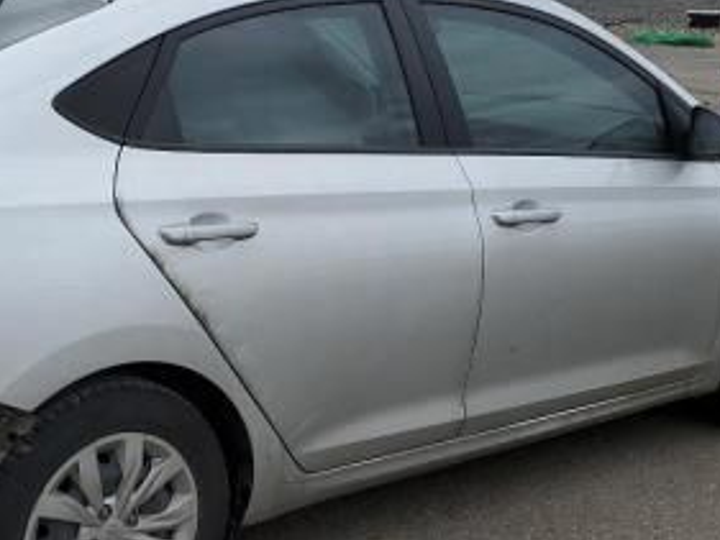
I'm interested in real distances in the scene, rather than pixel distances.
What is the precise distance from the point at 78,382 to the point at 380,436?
3.36ft

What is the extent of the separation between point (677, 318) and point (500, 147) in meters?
0.98

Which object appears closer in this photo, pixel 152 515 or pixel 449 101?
pixel 152 515

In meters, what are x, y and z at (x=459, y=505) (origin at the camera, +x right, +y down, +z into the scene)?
(0.31, 0.73, 4.38)

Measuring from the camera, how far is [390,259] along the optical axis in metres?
3.64

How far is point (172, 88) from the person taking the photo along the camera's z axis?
3.36 meters

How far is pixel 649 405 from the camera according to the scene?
15.5 ft

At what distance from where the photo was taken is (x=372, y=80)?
383 cm

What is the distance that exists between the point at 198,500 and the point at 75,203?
31.4 inches

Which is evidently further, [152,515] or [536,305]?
[536,305]

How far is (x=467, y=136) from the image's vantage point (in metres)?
3.98

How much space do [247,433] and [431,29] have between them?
4.33ft

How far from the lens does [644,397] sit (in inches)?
183

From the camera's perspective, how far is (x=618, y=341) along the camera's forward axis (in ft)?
14.5

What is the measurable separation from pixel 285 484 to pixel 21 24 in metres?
1.35

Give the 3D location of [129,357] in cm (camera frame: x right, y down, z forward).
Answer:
(-51, 19, 307)

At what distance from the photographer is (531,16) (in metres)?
4.33

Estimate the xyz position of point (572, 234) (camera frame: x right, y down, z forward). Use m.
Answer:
(0.61, -0.10, 4.15)

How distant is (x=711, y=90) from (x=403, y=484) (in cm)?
1162

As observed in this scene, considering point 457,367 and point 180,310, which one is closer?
point 180,310

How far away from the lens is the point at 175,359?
3.17m
